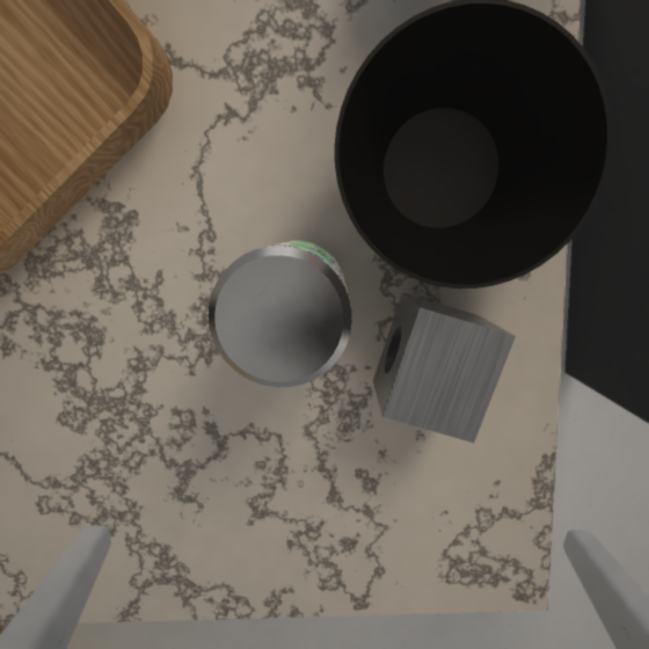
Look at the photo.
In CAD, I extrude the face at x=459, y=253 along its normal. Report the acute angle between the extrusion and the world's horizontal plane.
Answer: 25°
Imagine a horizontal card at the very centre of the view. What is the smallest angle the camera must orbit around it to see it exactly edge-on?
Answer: 79°
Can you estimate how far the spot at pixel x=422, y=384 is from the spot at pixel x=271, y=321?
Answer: 10.9 cm
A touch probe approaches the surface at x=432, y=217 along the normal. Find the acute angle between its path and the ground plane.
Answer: 90°
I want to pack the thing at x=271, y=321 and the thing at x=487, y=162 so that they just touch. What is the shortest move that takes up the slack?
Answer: 2.0 cm
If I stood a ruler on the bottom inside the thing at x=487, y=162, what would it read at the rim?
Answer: 7.1 cm
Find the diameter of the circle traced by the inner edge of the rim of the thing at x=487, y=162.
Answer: 13.8 cm
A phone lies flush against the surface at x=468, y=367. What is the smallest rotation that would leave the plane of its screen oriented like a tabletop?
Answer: 0°
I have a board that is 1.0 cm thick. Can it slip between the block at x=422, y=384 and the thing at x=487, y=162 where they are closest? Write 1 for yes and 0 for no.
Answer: 1
